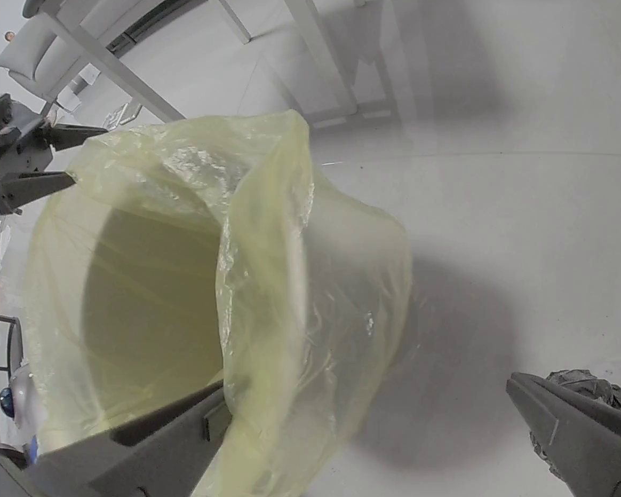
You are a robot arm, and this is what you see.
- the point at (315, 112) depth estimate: 472 millimetres
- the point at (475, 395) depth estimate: 255 millimetres
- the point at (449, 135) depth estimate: 347 millimetres
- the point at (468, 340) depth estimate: 275 millimetres
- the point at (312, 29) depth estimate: 292 millimetres
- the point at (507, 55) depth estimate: 333 millimetres
